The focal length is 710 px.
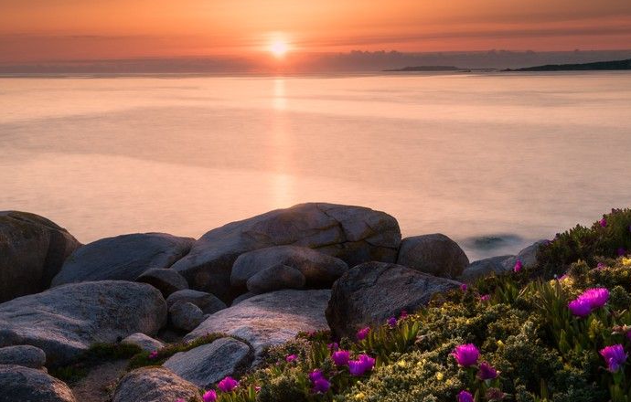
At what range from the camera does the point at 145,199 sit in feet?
214

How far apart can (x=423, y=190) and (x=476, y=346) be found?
6130 cm

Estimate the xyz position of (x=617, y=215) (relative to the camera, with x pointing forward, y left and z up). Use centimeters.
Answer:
(1153, -486, -25)

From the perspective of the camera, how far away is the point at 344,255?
24.5 m

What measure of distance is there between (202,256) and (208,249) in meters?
0.48

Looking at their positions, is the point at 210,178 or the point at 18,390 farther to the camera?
the point at 210,178

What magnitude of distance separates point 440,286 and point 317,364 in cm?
697

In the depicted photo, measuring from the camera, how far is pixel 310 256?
21.8 m

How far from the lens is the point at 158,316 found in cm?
1969

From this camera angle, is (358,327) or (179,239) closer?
(358,327)

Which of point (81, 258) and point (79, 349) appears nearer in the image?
point (79, 349)

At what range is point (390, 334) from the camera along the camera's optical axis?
5.54 meters

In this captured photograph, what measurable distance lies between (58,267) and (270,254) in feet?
29.0

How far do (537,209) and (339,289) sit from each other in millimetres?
43214

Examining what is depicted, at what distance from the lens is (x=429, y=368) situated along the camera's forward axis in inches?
172

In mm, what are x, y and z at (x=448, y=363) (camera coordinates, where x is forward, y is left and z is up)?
(4499, -856, -1047)

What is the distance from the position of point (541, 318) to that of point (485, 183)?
6448 cm

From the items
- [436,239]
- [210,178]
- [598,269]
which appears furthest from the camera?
[210,178]

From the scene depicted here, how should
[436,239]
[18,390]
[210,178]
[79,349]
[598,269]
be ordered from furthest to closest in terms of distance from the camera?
1. [210,178]
2. [436,239]
3. [79,349]
4. [18,390]
5. [598,269]

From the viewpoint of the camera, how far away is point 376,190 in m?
67.7

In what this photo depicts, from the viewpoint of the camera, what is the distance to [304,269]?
21.3m

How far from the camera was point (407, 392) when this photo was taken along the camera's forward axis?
4.08m

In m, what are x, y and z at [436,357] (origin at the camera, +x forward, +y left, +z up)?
(4.64, -0.80, -1.04)
